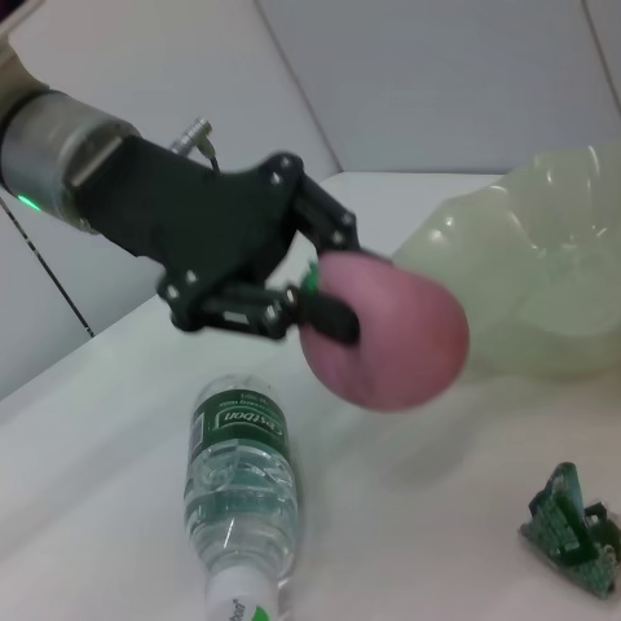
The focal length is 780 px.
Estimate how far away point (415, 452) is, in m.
0.430
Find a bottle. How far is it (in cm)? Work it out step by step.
Location: (238, 497)
Edges: (184, 498), (295, 498)
Size in pixels = 295 - 184 = 111 px
Real size: about 5.7 cm
Distance from the camera = focal length * real size / size in pixels = 780 * 5.7 / 111 = 40.1 cm
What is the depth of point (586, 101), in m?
0.572
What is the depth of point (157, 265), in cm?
92.1
